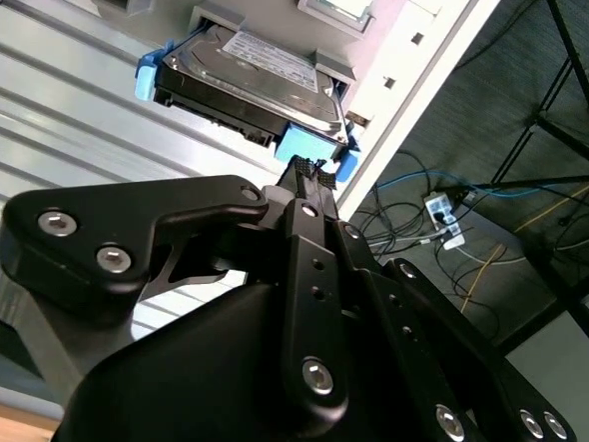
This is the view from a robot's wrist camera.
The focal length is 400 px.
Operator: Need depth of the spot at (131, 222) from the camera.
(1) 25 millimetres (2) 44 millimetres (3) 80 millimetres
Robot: (3) 80 millimetres
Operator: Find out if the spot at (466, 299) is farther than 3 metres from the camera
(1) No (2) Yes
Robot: (1) No
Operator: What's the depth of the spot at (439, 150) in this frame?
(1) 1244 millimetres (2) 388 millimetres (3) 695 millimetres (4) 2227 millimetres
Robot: (1) 1244 millimetres
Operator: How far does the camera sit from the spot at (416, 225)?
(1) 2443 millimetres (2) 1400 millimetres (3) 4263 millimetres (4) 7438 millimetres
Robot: (2) 1400 millimetres
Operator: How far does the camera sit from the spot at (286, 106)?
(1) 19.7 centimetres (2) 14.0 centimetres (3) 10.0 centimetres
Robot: (1) 19.7 centimetres
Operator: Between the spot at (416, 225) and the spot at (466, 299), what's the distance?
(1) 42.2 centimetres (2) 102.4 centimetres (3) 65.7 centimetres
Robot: (1) 42.2 centimetres
